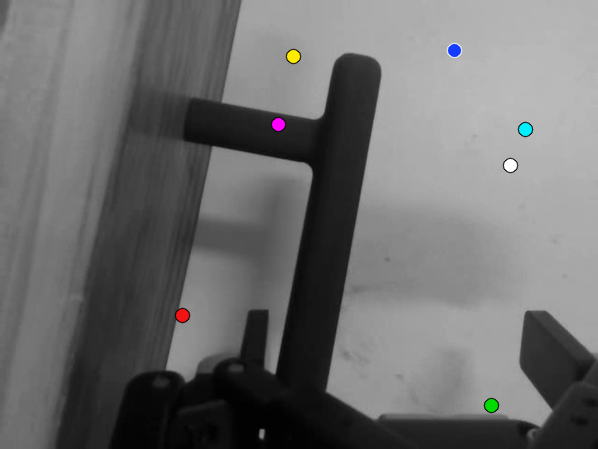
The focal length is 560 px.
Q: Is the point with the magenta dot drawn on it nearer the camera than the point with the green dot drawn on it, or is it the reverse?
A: The point with the magenta dot drawn on it.
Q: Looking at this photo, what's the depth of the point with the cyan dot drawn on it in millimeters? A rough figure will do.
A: Around 253 millimeters.
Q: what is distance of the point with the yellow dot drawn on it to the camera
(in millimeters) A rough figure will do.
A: Around 259 millimeters.
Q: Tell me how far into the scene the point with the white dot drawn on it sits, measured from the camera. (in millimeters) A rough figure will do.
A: Around 251 millimeters.
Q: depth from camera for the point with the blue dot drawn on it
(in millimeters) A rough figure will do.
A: Around 256 millimeters.
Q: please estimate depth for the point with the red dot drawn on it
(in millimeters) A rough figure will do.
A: Around 244 millimeters.
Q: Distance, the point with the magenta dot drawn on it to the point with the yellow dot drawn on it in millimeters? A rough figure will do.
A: Around 111 millimeters.
